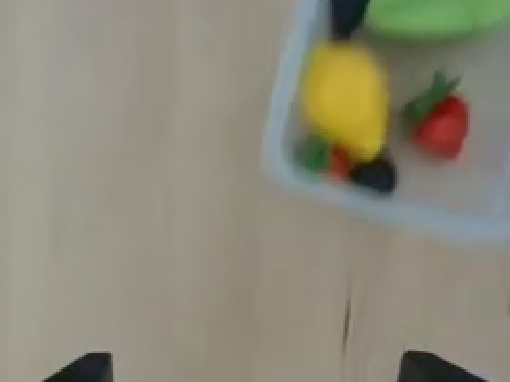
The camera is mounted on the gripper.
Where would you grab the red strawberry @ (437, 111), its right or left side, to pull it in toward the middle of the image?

Left.

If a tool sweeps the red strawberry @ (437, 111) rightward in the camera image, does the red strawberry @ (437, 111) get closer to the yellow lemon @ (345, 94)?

No.

